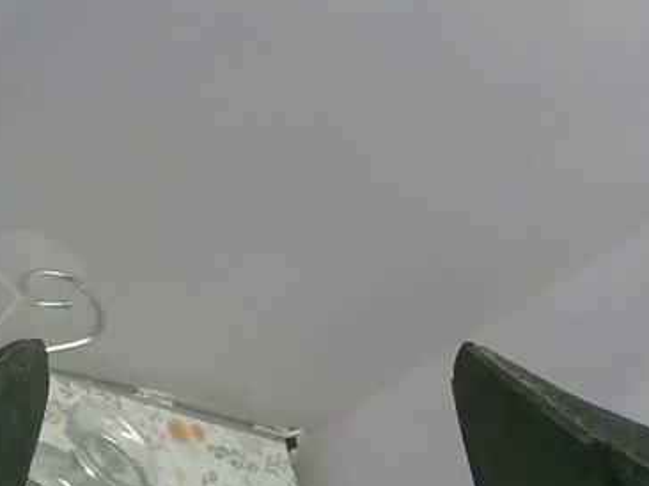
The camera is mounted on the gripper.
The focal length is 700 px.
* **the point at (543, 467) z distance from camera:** 0.107 m.
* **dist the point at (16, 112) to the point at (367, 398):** 0.766 m.
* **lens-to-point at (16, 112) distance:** 0.554 m.
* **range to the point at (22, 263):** 0.675 m.
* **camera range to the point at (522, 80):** 0.719 m.
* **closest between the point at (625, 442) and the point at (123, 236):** The point at (625, 442).
